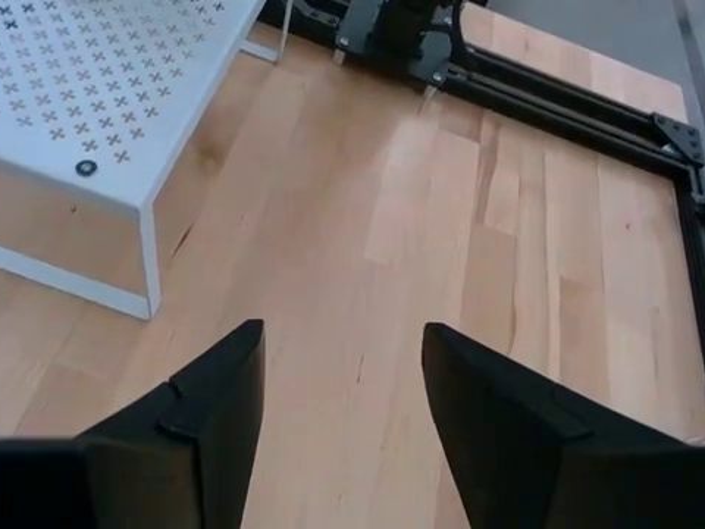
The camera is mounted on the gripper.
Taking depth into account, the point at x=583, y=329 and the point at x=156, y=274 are 368 millimeters apart.
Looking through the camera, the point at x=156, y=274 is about 279 millimeters away.
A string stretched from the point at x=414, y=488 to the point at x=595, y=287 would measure 267 millimeters.
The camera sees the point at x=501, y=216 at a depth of 481 millimeters.
